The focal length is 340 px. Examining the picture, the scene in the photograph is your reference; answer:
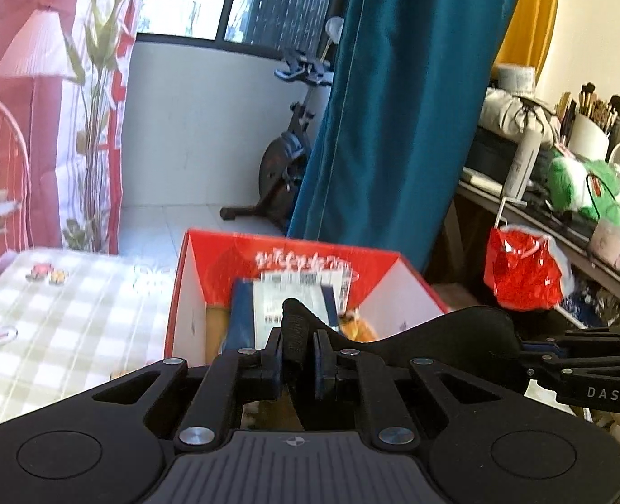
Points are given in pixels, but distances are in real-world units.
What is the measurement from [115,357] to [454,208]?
2.601 ft

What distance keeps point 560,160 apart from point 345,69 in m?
0.476

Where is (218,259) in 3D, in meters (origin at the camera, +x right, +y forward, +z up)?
(-0.116, 0.420, -0.010)

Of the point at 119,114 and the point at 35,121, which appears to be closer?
the point at 35,121

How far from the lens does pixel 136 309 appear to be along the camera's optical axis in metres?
0.422

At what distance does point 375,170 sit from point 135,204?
5.762ft

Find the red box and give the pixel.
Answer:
[193, 276]

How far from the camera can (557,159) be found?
0.549m

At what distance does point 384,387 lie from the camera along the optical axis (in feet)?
0.258

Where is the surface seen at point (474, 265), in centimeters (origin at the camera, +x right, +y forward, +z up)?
(51.5, 97.3, -4.1)

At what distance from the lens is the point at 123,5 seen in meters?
0.589

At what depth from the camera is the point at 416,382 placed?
0.086 metres

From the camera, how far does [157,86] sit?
5.220 feet

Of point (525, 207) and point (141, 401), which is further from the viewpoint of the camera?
point (525, 207)

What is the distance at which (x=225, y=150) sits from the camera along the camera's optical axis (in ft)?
6.439

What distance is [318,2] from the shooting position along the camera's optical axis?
1.882 m

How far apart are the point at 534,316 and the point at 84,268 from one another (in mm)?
1107

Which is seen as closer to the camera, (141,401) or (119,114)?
(141,401)
